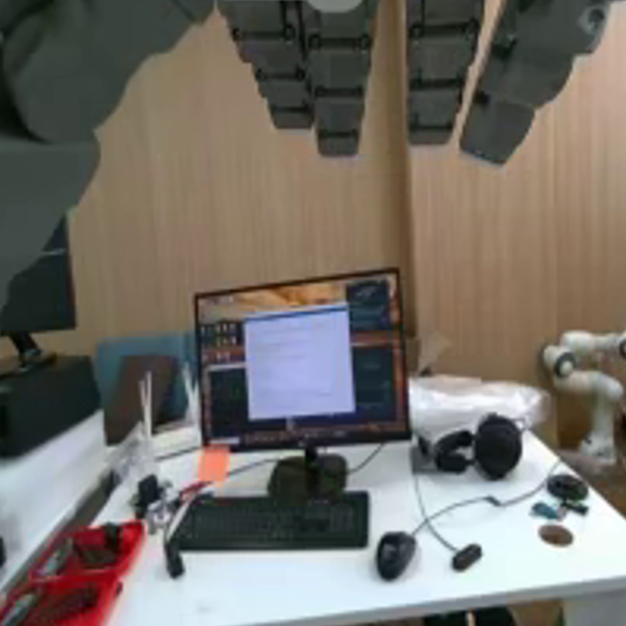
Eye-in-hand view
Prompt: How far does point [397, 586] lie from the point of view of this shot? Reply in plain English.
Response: I'd say 768 millimetres.

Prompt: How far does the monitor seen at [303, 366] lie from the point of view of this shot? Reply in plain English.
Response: I'd say 1081 millimetres.

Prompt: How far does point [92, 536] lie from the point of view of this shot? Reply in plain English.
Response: I'd say 958 millimetres.

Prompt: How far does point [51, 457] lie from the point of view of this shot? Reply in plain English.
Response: I'd say 1116 millimetres.

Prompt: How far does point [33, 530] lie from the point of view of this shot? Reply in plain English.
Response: I'd say 1016 millimetres.

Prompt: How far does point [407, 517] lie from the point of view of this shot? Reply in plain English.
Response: I'd say 935 millimetres.

